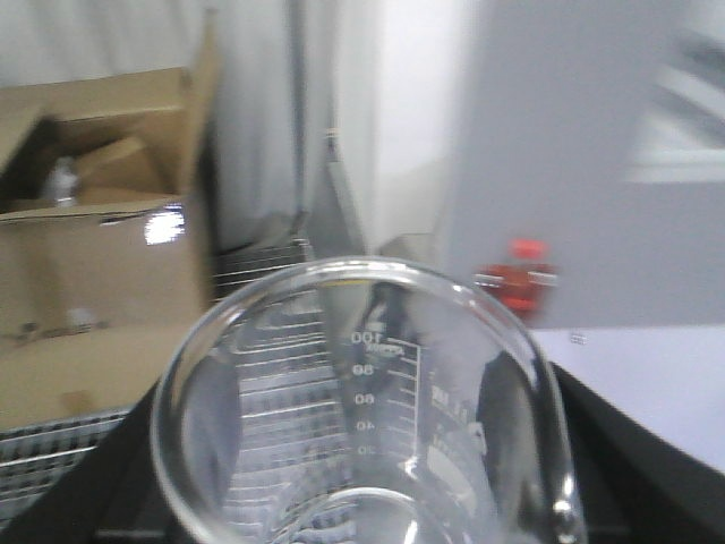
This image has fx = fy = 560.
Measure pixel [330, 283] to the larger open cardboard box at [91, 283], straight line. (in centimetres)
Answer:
97.3
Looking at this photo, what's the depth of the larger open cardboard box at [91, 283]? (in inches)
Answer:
38.0
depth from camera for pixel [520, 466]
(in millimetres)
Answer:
90
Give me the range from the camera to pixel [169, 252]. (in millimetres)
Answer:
960
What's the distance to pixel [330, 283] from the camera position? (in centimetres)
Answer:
10.5
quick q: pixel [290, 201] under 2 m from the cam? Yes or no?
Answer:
Yes.
